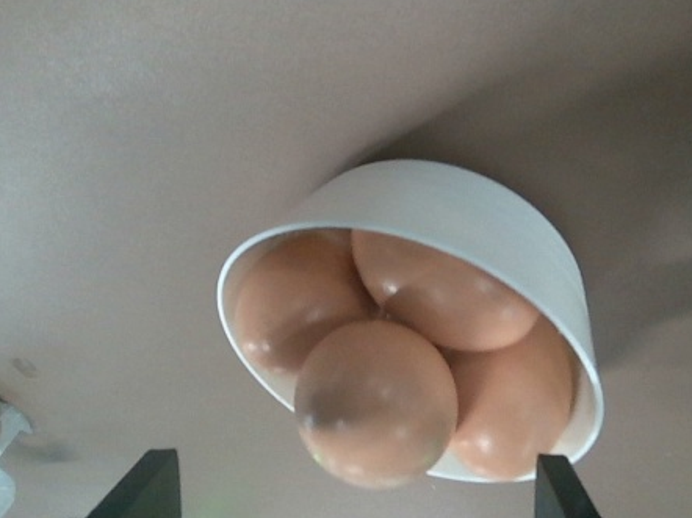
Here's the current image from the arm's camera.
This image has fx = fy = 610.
Can the camera see the bowl right now?
Yes.
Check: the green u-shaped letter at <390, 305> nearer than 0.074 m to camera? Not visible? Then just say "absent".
absent
